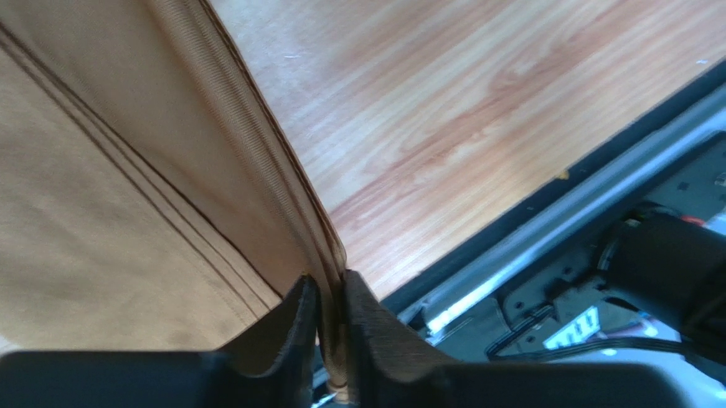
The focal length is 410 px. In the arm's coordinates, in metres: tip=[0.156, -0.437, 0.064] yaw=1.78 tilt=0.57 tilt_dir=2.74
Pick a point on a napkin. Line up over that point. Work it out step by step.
Napkin: at (70, 187)
Spot straight below the gripper: (293, 224)
Gap right in the picture: about -0.088 m
Gap up in the picture: about 0.028 m
Picture right, in the arm's axes = (cos(yaw), sin(yaw)) = (cos(1.78), sin(1.78)) = (-0.208, 0.978)
Picture up, in the arm's axes = (-sin(yaw), cos(yaw)) = (-0.978, -0.208)
Move = gap right * picture right + gap up * picture up = -0.088 * (-0.208, 0.978) + 0.028 * (-0.978, -0.208) = (-0.009, -0.092) m
New position = tip + move = (0.156, -0.437) + (-0.009, -0.092) = (0.147, -0.529) m
Distance to move = sqrt((-0.009)^2 + (-0.092)^2) = 0.092 m
Lined up already (within 0.02 m)? 0.092 >= 0.02, so no
